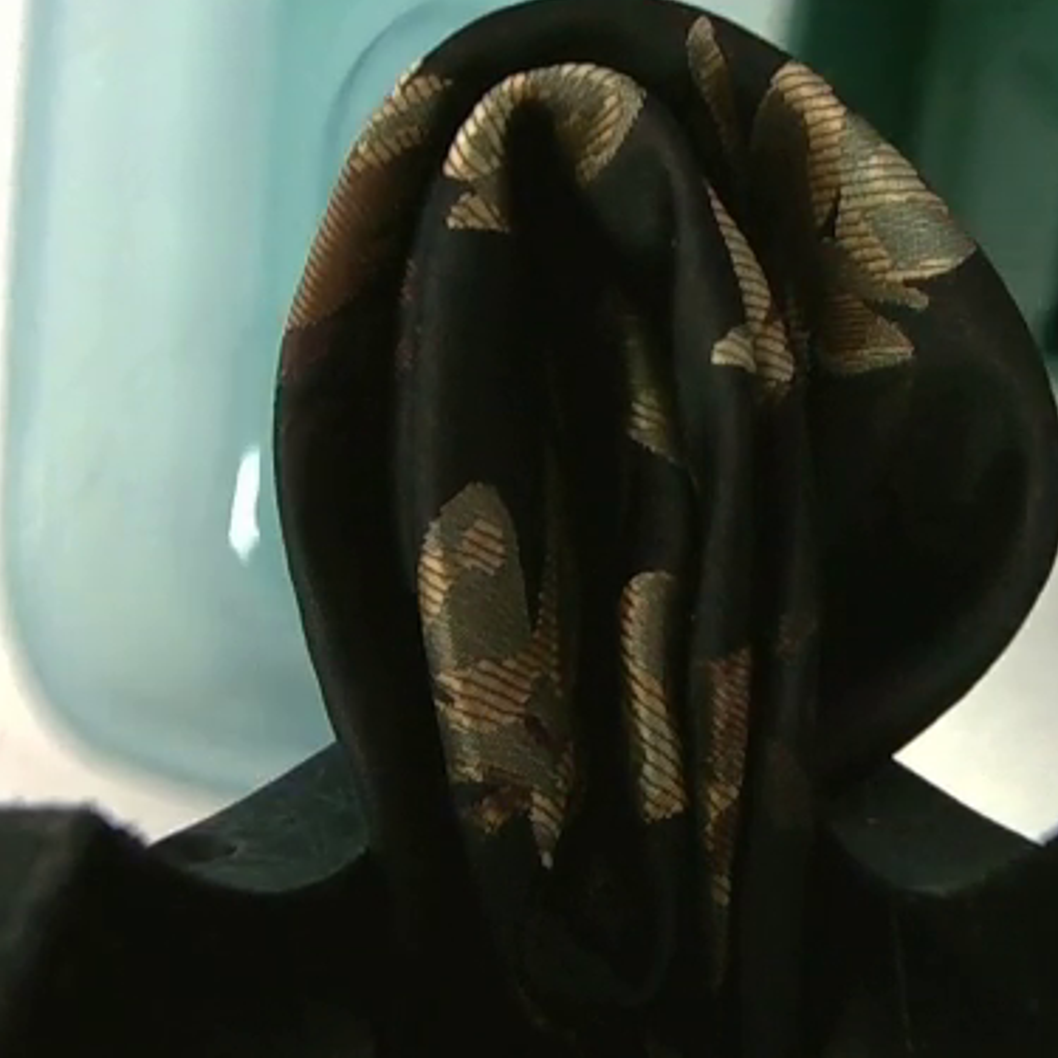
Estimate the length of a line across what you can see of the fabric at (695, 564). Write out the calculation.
Physical size ≈ 6.0 cm
Opposite edges: (292, 564), (1048, 564)
Size in the image = 1048 - 292 = 756 px
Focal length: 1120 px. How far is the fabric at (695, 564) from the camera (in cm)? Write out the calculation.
Distance = focal length × physical size / size in the image = 1120 × 6.0 / 756 = 8.9 cm
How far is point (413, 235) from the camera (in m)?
0.09
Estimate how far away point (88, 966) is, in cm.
2.9
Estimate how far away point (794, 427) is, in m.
0.08
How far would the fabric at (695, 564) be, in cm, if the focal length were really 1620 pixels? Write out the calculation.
Distance = focal length × physical size / size in the image = 1620 × 6.0 / 756 = 12.9 cm
